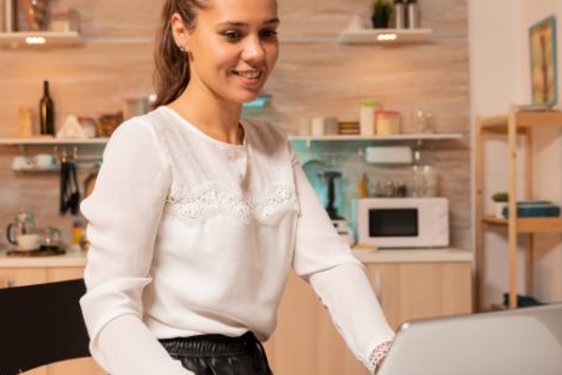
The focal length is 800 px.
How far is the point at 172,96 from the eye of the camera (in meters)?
1.55

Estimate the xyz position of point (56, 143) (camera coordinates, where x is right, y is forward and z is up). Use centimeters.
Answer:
(-121, 429, 24)

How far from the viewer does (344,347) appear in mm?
3772

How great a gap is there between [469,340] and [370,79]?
373 centimetres

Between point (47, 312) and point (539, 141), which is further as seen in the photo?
point (539, 141)

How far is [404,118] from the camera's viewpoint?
4400mm

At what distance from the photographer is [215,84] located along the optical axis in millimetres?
1333

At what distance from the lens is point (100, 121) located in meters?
4.24

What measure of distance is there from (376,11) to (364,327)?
122 inches

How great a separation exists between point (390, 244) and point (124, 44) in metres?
1.78

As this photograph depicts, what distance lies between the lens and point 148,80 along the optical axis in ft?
14.2

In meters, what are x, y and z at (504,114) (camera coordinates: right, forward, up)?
(1.17, 4.25, 0.38)

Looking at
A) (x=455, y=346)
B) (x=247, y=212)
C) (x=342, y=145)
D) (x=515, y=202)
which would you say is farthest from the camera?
(x=342, y=145)

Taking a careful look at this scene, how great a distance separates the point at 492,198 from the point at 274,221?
3058 mm

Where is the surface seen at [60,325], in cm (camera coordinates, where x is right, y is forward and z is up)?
(-43, 154, -27)

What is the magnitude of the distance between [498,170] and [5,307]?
3.41 m

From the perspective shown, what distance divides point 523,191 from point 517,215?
1.77ft

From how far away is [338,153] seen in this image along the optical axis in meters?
4.37

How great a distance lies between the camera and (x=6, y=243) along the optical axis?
167 inches

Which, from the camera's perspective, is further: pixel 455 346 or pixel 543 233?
pixel 543 233

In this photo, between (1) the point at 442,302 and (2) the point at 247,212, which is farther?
(1) the point at 442,302

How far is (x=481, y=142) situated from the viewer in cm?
428

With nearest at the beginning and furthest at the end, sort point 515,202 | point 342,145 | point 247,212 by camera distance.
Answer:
point 247,212 → point 515,202 → point 342,145
